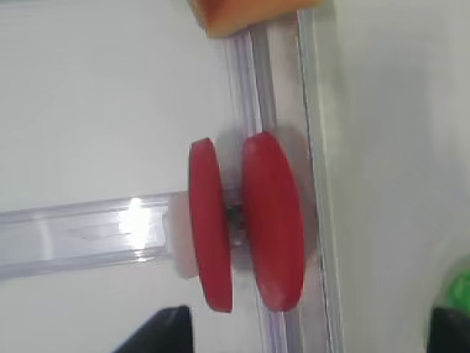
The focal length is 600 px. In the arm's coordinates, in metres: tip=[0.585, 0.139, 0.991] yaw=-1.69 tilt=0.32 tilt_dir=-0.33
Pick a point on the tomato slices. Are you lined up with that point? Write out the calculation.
Tomato slices: at (251, 224)
Going straight down, the gripper lands at: (286, 242)
Gap right in the picture ≈ -0.015 m
Gap up in the picture ≈ 0.002 m
Picture right, in the arm's axes = (cos(yaw), sin(yaw)) = (cos(-1.69), sin(-1.69)) = (-0.119, -0.993)
Picture up, in the arm's axes = (-sin(yaw), cos(yaw)) = (0.993, -0.119)
Move = gap right × picture right + gap up × picture up = -0.015 × (-0.119, -0.993) + 0.002 × (0.993, -0.119) = (0.004, 0.015) m
Goal = tip + move = (0.585, 0.139) + (0.004, 0.015) = (0.589, 0.154) m
Distance to move = √(0.004² + 0.015²) = 0.016 m
Lined up (within 0.02 m)? 0.016 < 0.02, so yes
